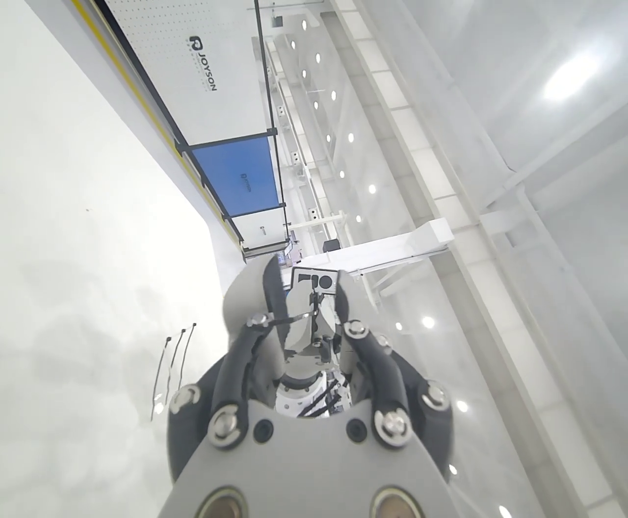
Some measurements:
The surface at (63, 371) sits 0.18 m from the camera.
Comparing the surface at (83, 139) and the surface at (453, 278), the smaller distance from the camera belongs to the surface at (83, 139).
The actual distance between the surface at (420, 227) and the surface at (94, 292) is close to 3.44 m.
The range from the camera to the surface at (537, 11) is 2.12 m.
